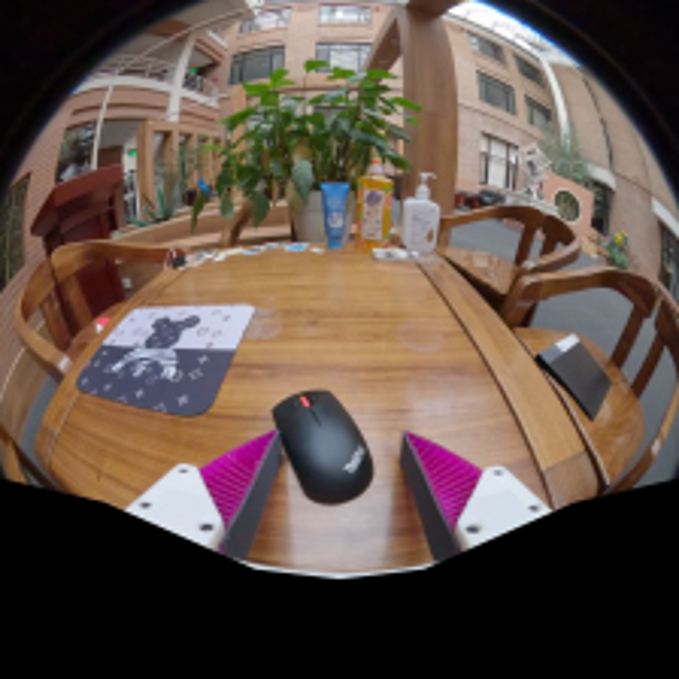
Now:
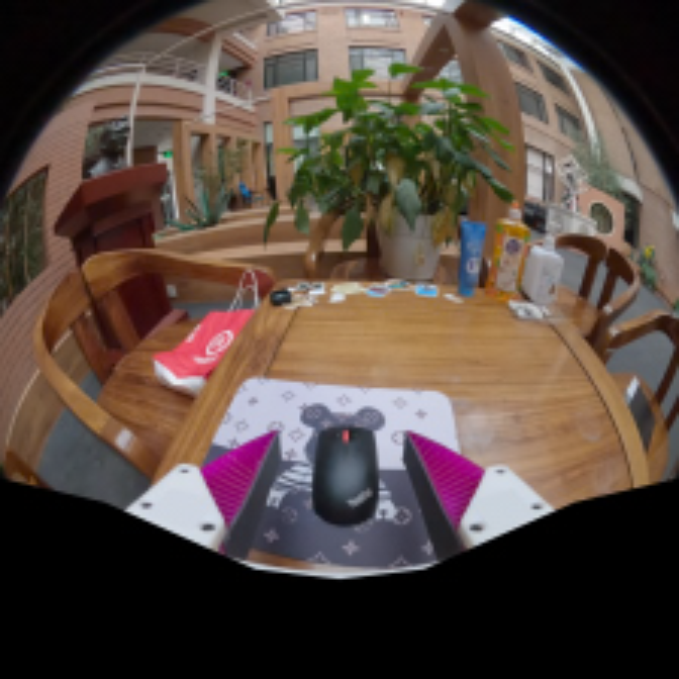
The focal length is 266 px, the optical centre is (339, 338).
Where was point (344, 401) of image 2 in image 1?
[181, 314]
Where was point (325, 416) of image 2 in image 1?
[166, 323]
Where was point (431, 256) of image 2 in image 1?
hidden
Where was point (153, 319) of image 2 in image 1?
[108, 307]
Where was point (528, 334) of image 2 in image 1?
[380, 270]
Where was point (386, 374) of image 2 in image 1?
[220, 298]
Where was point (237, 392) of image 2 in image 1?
[126, 317]
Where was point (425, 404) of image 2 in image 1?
[234, 312]
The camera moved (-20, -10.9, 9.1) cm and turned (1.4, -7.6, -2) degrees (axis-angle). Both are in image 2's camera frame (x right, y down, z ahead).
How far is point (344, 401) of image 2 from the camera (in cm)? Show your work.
In image 1: (181, 314)
Lens distortion: too large to triangulate
Depth by eye ≈ 30.0 cm
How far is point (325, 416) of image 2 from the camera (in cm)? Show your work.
In image 1: (166, 323)
Lens distortion: too large to triangulate
Depth by eye ≈ 28.1 cm
